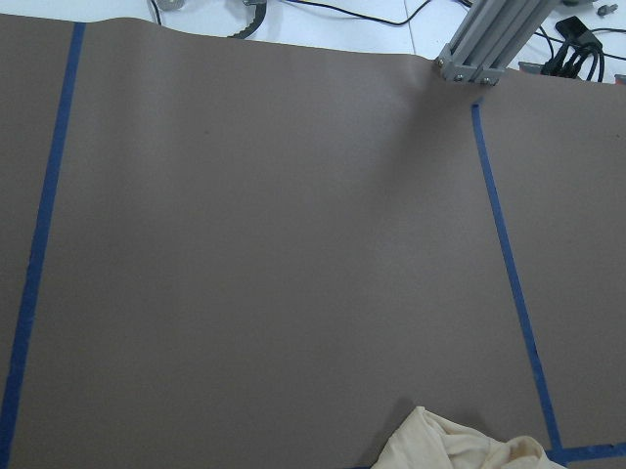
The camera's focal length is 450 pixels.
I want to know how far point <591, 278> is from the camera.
17.0 inches
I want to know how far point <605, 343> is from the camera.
15.9 inches
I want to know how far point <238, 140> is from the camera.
16.2 inches
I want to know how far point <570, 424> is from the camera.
14.5 inches
